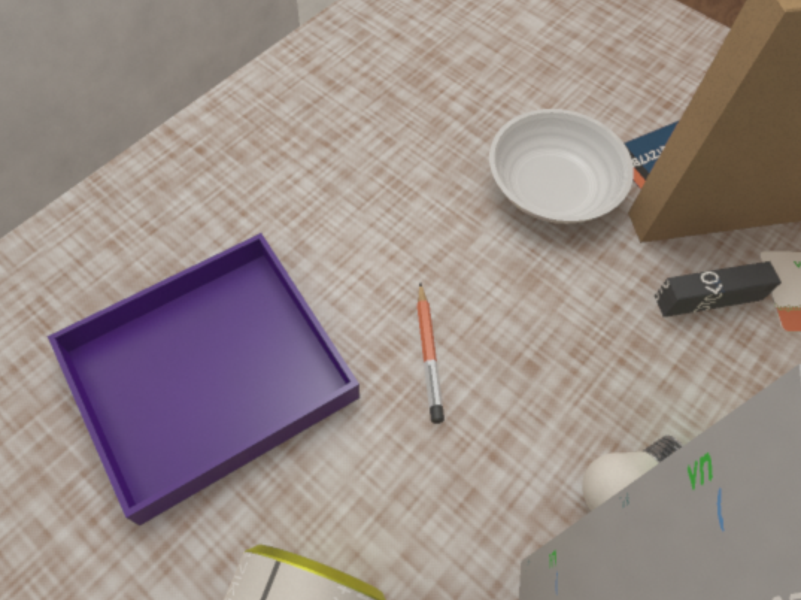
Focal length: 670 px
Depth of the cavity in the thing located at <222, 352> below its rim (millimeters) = 18
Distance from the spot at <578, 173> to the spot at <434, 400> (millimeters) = 183
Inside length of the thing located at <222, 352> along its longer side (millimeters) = 120
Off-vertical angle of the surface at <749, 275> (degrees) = 90
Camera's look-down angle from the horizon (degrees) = 61
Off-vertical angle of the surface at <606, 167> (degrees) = 41
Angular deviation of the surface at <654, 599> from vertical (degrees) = 0
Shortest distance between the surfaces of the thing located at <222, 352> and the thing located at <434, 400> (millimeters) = 36
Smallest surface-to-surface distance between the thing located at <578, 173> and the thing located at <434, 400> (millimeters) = 72
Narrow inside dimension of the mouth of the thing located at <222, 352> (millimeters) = 103
